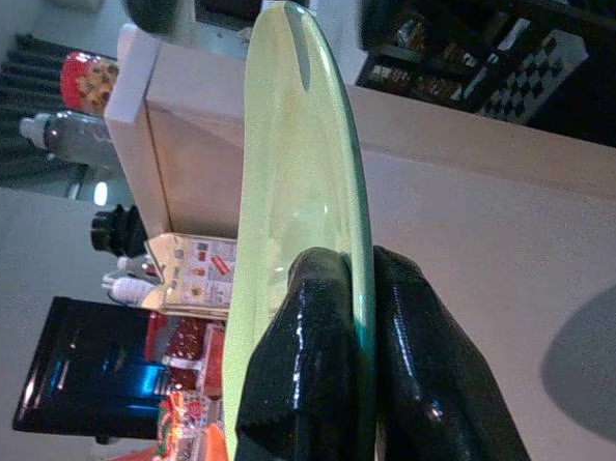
**Question:** what is distance of pixel 175,350 to the camera
Round it.
**Answer:** around 86 cm

**Question:** What's the distance from my viewpoint to pixel 373,267? Round it.
**Answer:** around 7 cm

**Question:** Q: distance between pixel 526,361 and pixel 223,127? Round it.
**Answer:** around 50 cm

